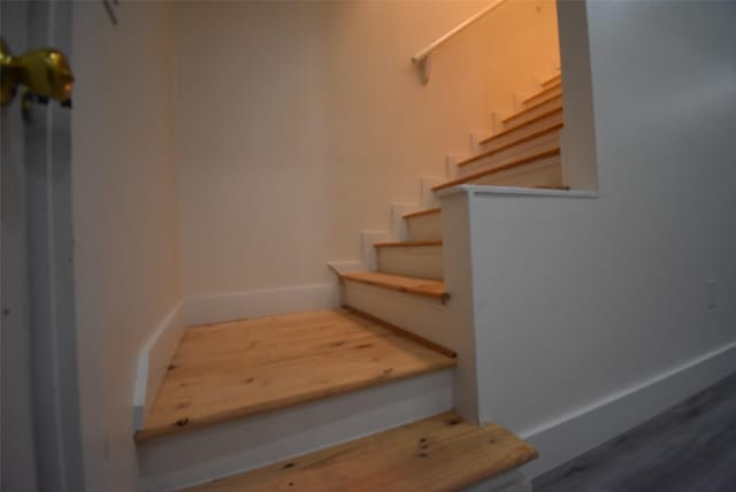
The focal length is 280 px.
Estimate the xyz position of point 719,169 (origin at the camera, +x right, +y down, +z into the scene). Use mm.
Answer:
(1928, -420, 1516)

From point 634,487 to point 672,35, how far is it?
1979 millimetres

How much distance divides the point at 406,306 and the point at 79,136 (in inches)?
39.9

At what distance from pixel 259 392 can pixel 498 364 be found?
0.69 metres

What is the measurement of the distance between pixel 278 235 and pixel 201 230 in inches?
15.4

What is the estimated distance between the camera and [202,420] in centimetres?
63

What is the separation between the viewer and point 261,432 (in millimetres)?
685

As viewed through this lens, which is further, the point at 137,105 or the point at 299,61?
the point at 299,61

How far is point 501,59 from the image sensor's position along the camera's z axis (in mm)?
2383

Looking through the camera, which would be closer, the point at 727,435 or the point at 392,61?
the point at 727,435

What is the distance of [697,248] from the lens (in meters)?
1.37

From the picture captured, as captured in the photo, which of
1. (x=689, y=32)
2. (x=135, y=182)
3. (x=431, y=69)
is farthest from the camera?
(x=431, y=69)

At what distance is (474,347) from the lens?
0.79 meters

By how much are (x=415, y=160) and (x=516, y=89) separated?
51.4 inches

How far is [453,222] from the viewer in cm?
85

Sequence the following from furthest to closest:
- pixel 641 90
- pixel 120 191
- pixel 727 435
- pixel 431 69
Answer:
pixel 431 69 > pixel 641 90 > pixel 727 435 > pixel 120 191

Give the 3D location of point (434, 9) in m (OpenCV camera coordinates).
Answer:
(0.51, -1.82, 2.13)

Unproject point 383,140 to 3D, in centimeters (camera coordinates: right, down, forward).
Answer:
(11, -73, 192)

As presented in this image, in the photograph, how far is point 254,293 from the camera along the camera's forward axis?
5.07ft

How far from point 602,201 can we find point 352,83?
156cm

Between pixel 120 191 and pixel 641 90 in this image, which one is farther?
pixel 641 90

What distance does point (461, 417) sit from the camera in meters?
0.84

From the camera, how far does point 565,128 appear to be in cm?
114
